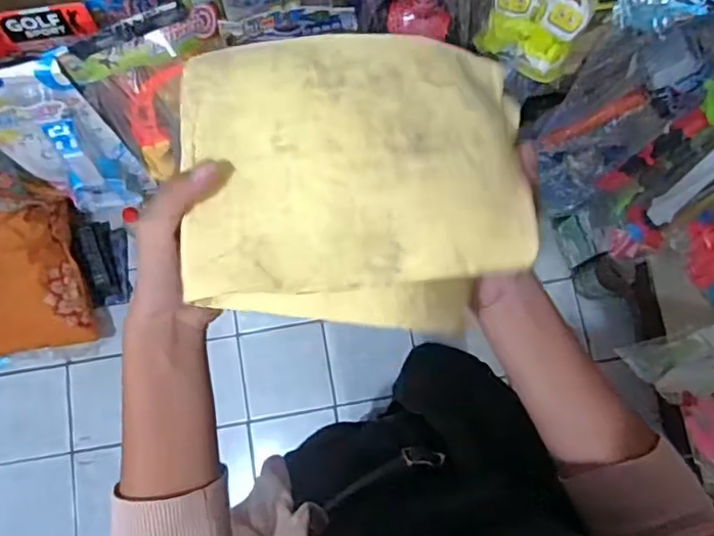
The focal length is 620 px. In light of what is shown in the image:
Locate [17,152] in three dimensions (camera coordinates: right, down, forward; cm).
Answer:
(-47.7, -16.2, 86.7)

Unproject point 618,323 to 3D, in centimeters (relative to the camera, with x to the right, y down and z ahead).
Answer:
(58.0, 12.4, 136.7)

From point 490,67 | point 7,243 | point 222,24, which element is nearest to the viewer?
point 490,67

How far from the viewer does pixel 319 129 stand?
34.6cm

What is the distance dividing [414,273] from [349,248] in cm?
3.9

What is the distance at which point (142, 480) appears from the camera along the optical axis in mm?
378

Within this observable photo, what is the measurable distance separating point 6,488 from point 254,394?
579mm

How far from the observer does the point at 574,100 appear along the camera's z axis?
3.244ft

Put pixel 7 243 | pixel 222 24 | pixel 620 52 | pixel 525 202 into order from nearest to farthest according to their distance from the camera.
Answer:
1. pixel 525 202
2. pixel 222 24
3. pixel 620 52
4. pixel 7 243

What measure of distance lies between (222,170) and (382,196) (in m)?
0.09

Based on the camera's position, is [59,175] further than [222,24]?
Yes

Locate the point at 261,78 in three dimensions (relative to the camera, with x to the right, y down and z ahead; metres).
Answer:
(-0.055, -0.110, 0.356)

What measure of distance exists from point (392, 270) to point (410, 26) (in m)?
0.63

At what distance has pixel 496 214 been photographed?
33.8cm

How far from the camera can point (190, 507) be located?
1.248ft

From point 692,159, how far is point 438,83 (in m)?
0.73

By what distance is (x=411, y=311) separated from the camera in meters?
0.35

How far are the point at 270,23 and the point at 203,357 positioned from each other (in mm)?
496

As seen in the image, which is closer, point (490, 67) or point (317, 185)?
point (317, 185)

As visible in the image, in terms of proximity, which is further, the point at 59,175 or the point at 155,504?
the point at 59,175

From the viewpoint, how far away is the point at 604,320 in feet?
4.49

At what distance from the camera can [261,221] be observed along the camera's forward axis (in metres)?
0.35

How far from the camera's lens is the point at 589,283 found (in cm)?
132.9
